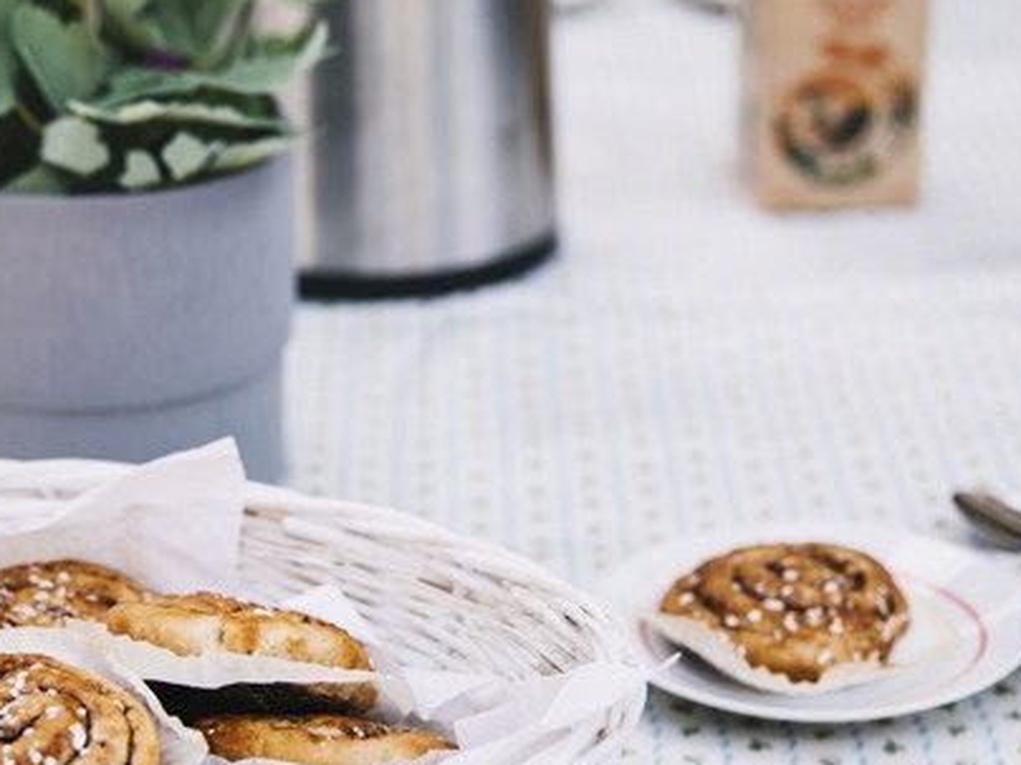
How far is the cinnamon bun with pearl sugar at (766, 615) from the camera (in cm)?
84.2
